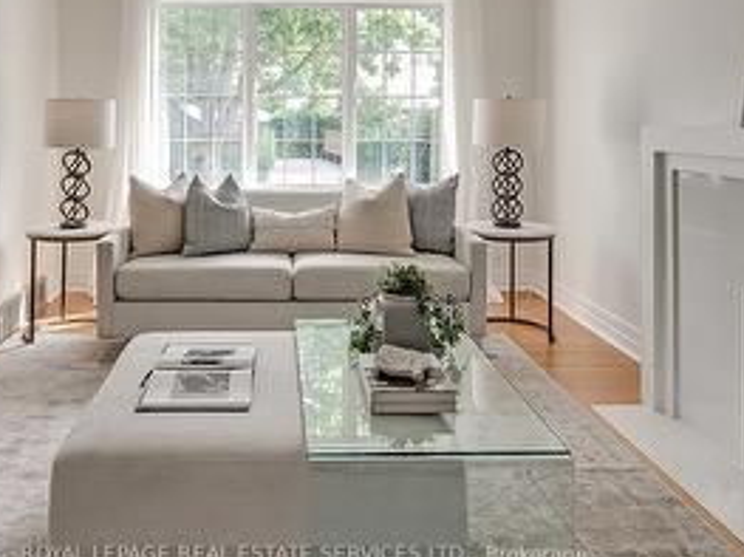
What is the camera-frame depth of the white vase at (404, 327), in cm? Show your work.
Opposite edges: (404, 296), (404, 348)
True span parallel to the image plane ≈ 16.7 cm
Span in pixels = 348 - 296 = 52 px
Focal length ≈ 980 px
Depth = focal length × true span / span in pixels = 980 × 16.7 / 52 = 314.7 cm
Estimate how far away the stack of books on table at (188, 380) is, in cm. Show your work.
Opposite edges: (142, 380), (254, 379)
True span parallel to the image plane ≈ 34.2 cm
Span in pixels = √((254 - 142)² + (380 - 379)²) = 112 px
Depth = focal length × true span / span in pixels = 980 × 34.2 / 112 = 299.2 cm
